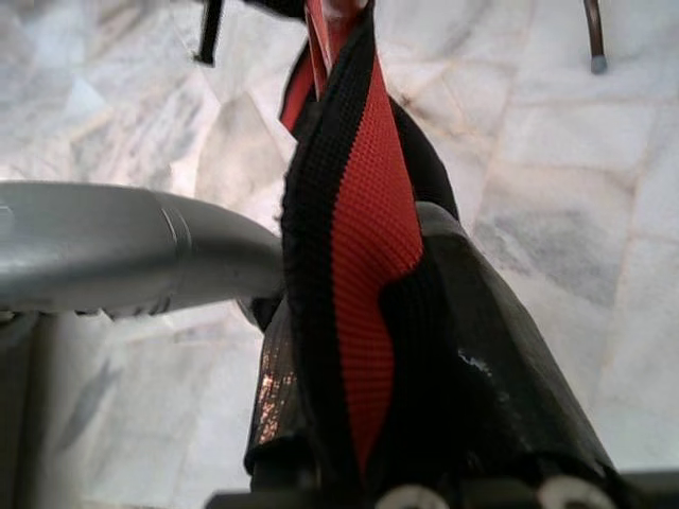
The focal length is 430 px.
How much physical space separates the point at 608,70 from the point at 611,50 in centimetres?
5.0

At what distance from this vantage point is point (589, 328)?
0.709 metres

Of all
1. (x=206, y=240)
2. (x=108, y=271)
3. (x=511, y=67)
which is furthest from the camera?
(x=511, y=67)

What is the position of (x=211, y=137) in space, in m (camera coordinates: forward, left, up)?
(1.192, 0.362, 0.321)

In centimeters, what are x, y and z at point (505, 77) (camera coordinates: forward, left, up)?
(93.4, -35.9, 38.2)

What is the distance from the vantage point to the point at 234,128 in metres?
1.169

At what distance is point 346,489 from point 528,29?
1.113m

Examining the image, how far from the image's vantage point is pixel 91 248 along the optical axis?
0.908 feet

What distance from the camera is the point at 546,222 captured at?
0.796 m

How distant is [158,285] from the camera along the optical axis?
32.0 cm

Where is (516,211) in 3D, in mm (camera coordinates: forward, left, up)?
(823, -335, 78)

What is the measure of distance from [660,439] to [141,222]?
2.459 feet

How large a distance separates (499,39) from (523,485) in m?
1.095

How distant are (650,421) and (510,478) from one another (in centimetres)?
74.2

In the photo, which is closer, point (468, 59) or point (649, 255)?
point (649, 255)

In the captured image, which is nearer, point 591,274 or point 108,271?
point 108,271

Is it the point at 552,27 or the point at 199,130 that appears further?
the point at 199,130

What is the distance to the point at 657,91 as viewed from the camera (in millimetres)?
821

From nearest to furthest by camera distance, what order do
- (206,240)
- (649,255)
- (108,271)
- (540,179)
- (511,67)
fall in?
(108,271)
(206,240)
(649,255)
(540,179)
(511,67)

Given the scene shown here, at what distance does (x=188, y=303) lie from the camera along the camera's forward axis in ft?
1.188

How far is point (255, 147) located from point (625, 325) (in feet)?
2.932

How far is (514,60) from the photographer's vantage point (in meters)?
0.942

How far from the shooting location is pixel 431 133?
949 millimetres
